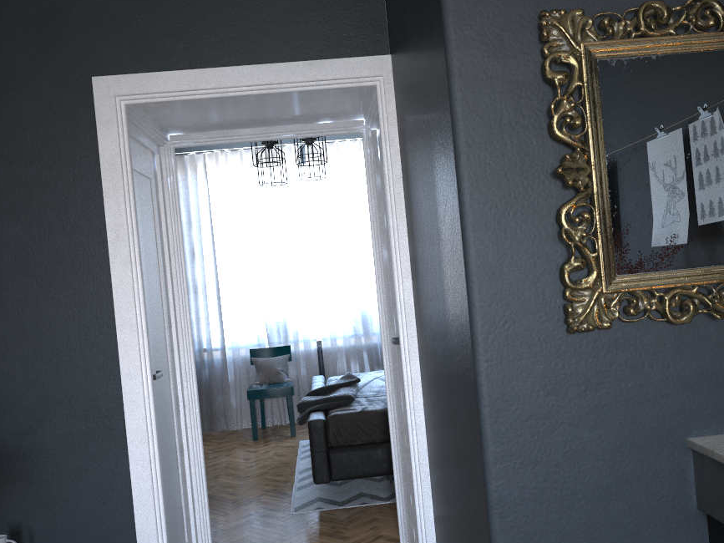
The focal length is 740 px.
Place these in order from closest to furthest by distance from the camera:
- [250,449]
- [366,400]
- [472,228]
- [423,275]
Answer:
[472,228], [423,275], [366,400], [250,449]

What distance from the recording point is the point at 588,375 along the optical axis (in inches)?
70.3

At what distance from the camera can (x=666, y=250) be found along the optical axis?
5.83ft

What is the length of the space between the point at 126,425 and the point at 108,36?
1484mm

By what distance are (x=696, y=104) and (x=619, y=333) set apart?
585 millimetres

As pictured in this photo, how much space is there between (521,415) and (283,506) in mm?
3296

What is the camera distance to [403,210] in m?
2.87

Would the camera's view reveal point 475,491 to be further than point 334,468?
No

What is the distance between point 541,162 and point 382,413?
3.21 metres

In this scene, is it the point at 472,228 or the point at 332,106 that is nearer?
the point at 472,228

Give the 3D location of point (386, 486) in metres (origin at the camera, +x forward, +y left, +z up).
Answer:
(4.94, -0.16, -1.44)

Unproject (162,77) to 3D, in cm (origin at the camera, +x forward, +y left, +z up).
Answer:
(282, 76, 74)

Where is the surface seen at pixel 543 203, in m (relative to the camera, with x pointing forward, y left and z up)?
(1.78, -0.44, 0.16)

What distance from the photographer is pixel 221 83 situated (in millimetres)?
2835

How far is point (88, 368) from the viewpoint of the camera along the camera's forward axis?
2.84 m

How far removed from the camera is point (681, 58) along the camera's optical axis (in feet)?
5.85

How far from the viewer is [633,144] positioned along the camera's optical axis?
1.77 m

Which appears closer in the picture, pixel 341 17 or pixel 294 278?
pixel 341 17

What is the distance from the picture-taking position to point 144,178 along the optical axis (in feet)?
11.3

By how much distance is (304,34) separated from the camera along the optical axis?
289 centimetres

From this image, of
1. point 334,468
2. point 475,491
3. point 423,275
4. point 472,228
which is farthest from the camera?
point 334,468

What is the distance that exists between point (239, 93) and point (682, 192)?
1.73 metres

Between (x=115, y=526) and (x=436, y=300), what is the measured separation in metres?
1.57
